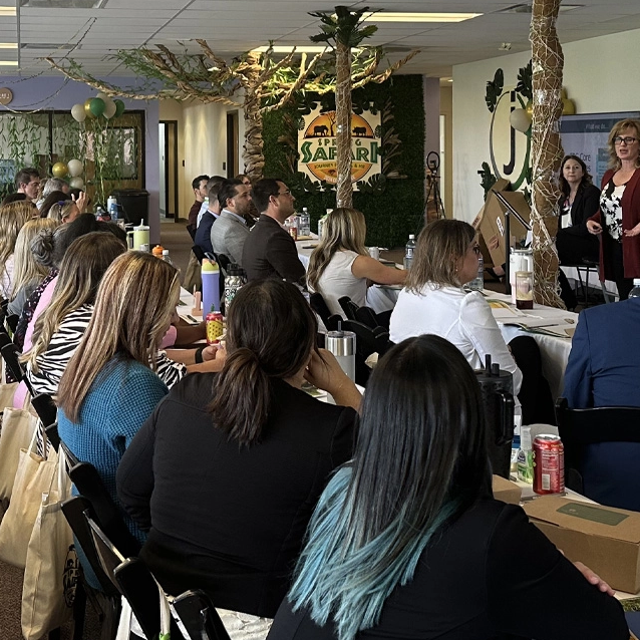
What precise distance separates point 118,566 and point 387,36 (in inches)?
399

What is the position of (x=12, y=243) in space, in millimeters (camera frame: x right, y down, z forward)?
(-1878, -469, 6833)

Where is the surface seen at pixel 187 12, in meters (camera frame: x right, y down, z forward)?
(-1.13, -2.62, 9.42)

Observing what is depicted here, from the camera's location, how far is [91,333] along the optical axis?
316 cm

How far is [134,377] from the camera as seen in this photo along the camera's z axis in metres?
3.11

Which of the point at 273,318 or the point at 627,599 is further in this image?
the point at 273,318

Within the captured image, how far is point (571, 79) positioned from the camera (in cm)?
1227

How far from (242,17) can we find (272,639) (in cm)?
862

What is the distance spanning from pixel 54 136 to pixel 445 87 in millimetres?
8464

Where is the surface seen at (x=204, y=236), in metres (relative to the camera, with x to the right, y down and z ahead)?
(-0.95, -0.68, 9.13)

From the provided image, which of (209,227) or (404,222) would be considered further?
(404,222)

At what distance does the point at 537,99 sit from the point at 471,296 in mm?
2273

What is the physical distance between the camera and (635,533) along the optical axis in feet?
7.07

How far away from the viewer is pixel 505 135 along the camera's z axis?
14.1m

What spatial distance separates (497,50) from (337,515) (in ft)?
40.2

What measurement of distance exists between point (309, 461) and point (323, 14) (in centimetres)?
794

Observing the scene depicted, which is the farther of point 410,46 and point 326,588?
point 410,46

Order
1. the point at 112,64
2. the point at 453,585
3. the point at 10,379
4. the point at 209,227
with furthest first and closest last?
the point at 112,64 > the point at 209,227 > the point at 10,379 > the point at 453,585

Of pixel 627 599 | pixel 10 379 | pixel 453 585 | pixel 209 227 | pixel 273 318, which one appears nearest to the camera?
pixel 453 585

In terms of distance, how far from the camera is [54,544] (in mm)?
3320

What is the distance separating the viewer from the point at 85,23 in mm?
10179

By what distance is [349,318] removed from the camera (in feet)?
19.7

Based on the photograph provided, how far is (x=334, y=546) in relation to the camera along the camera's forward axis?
1.79 metres
